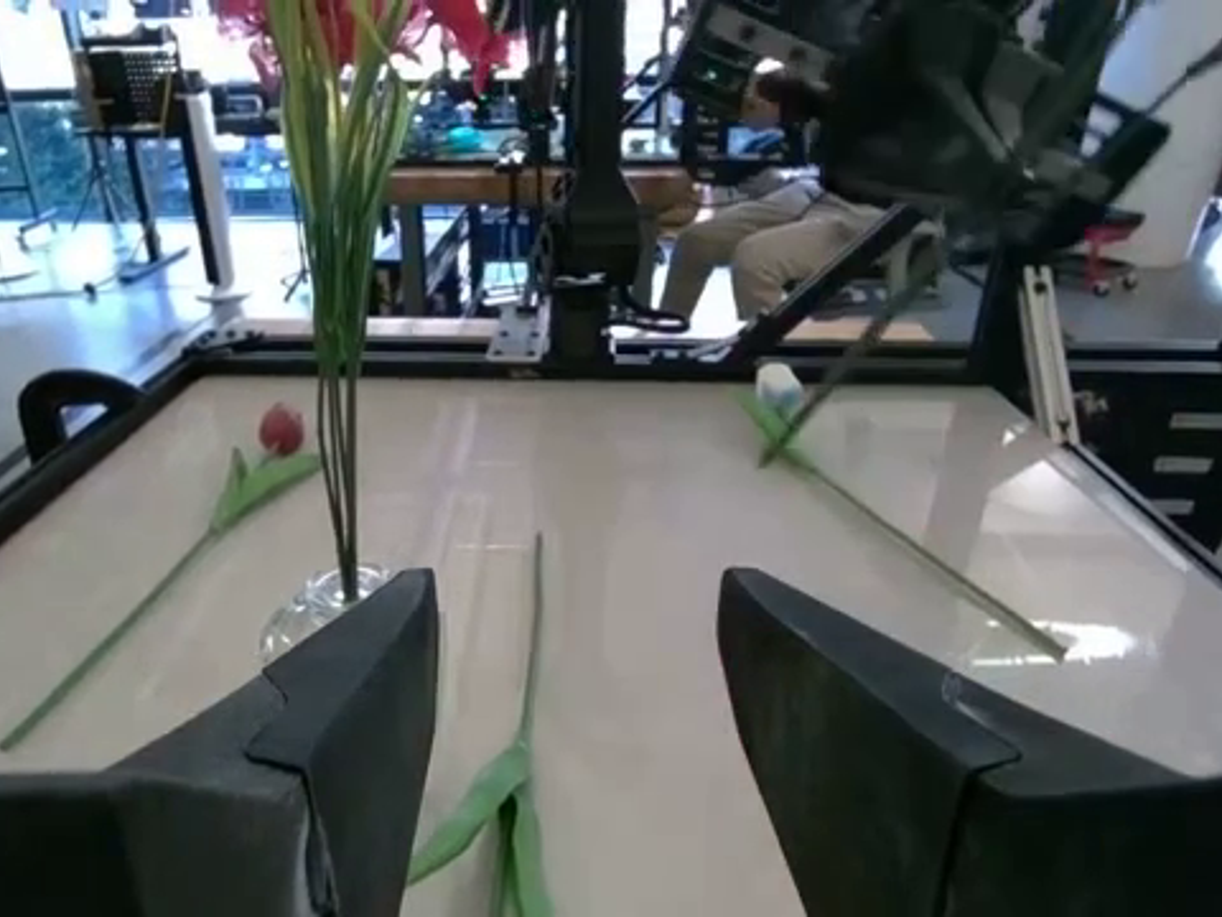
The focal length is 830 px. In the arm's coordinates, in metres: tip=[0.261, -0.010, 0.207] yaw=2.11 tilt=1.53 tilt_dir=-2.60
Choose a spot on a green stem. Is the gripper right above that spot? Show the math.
Green stem: pixel (67, 686)
Going straight down, the gripper lands: below the image
Offset right in the image ~ -0.230 m
Offset up in the image ~ 0.241 m
Image right, in the arm's axes = (cos(yaw), sin(yaw)) = (cos(2.11), sin(2.11)) = (-0.513, 0.858)
Image up, in the arm's axes = (-sin(yaw), cos(yaw)) = (-0.858, -0.513)
Move = offset right * image right + offset up * image up = -0.230 * (-0.513, 0.858) + 0.241 * (-0.858, -0.513) = (-0.089, -0.321) m
New position = tip + move = (0.261, -0.010) + (-0.089, -0.321) = (0.172, -0.331) m
Distance to move = sqrt((-0.089)**2 + (-0.321)**2) = 0.333 m
Lined up (within 0.02 m)? 0.333 >= 0.02, so no
